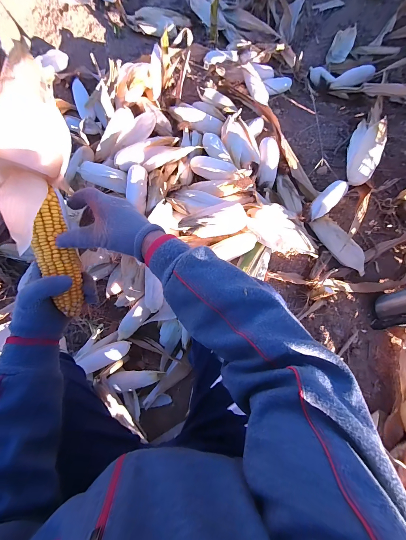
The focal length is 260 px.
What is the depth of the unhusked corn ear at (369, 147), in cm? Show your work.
Opposite edges: (381, 119), (360, 185)
Actual size ≈ 21.7 cm
Size in the image = √((381 − 360)² + (185 − 119)²) = 69 px
Depth = focal length × actual size ÷ size in the image = 260 × 21.7 ÷ 69 = 81.8 cm
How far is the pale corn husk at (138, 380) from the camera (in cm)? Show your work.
Opposite edges: (108, 384), (162, 373)
Actual size ≈ 15.2 cm
Size in the image = √((162 − 108)² + (384 − 373)²) = 55 px
Depth = focal length × actual size ÷ size in the image = 260 × 15.2 ÷ 55 = 71.9 cm
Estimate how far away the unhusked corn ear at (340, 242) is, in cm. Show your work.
Opposite edges: (310, 221), (363, 275)
Actual size ≈ 22.4 cm
Size in the image = √((363 − 310)² + (275 − 221)²) = 76 px
Depth = focal length × actual size ÷ size in the image = 260 × 22.4 ÷ 76 = 76.6 cm
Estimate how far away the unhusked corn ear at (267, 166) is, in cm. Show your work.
Opposite edges: (270, 136), (267, 187)
Actual size ≈ 16.7 cm
Size in the image = √((270 − 267)² + (187 − 136)²) = 51 px
Depth = focal length × actual size ÷ size in the image = 260 × 16.7 ÷ 51 = 85.1 cm
